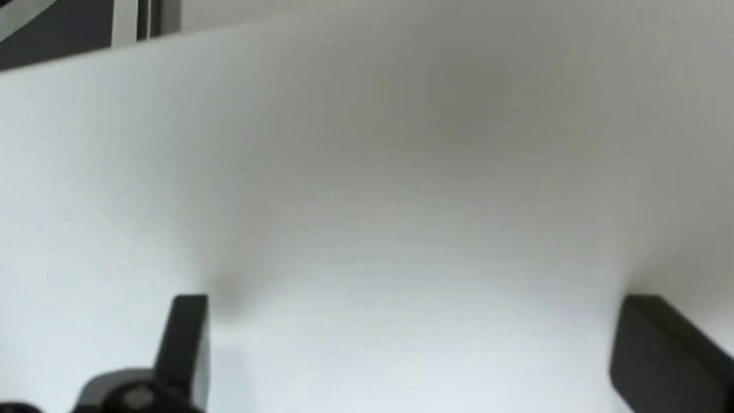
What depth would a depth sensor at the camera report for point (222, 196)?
Roughly 16.6 cm from the viewpoint.
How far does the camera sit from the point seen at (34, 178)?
16.5 cm.
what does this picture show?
it's a close-up of a plain whitish surface seen between two dark gripper fingers.
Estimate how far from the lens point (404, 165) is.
Roughly 16.5 cm.
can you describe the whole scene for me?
a smooth, pale surface fills almost the whole view, with soft shadows across it. dark gripper parts poke in at the bottom left and bottom right. there's a bit of something dark with lighter strips in the top left corner.
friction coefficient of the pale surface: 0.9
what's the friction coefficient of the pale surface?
it's 0.9
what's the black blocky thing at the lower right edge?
it looks like one of the gripper's fingers.
